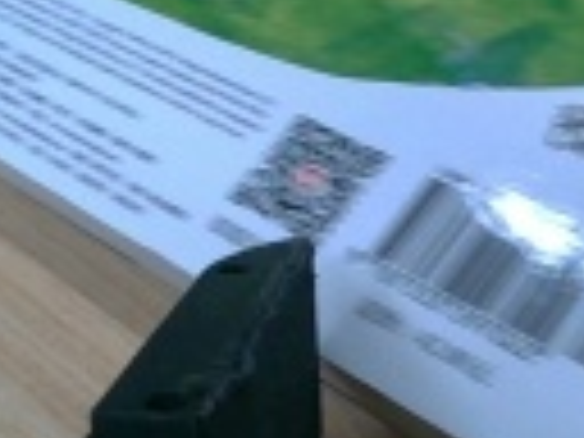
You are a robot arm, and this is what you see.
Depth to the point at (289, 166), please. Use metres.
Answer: Its depth is about 0.113 metres.
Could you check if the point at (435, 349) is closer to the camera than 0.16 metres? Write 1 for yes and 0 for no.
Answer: 1
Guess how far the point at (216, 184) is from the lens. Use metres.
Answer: Its depth is about 0.116 metres.
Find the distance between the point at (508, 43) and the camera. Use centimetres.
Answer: Close to 11.2 centimetres.
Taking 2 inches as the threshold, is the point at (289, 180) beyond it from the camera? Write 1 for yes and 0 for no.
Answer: 1
